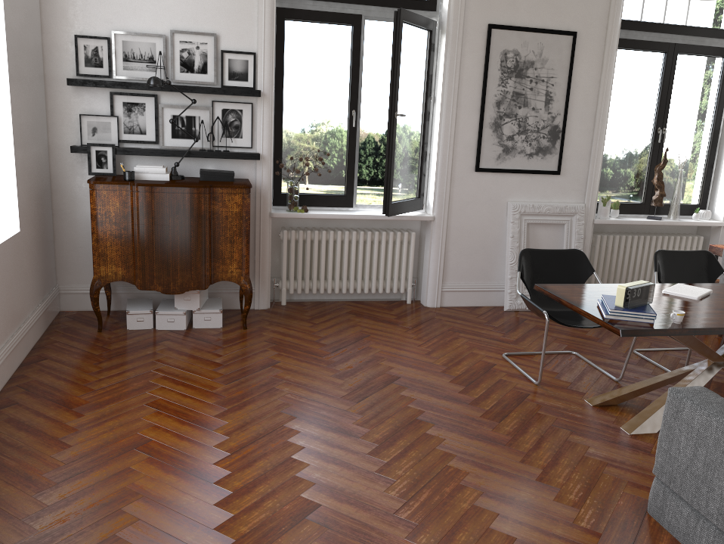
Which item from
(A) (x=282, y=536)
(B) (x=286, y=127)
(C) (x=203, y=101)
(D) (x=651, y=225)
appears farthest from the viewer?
(D) (x=651, y=225)

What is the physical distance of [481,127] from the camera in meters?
6.28

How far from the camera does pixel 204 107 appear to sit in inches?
225

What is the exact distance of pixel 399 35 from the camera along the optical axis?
5.67 m

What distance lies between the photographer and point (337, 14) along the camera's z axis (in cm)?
606

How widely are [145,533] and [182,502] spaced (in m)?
0.26

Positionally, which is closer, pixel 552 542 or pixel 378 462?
pixel 552 542

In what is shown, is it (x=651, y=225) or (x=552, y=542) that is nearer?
(x=552, y=542)

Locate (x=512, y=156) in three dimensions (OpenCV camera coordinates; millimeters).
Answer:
(1445, -1100, 6432)

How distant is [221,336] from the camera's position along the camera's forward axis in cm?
542

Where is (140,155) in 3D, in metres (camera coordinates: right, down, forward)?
(-1.82, -0.96, 5.56)

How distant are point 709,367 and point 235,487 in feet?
10.1

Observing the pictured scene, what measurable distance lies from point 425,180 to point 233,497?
415 cm

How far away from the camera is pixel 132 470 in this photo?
11.0ft

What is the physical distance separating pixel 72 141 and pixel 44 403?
2.47m

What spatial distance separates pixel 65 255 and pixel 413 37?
3.57 m

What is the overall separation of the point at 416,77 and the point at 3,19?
10.9ft

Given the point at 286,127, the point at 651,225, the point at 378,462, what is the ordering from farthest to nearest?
the point at 651,225
the point at 286,127
the point at 378,462

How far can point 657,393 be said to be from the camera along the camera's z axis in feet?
15.4

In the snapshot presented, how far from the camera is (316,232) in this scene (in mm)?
6323

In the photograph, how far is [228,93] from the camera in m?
5.60

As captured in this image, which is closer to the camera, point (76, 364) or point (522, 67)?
point (76, 364)

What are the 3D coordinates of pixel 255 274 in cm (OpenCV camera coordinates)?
(-97, 2, 614)
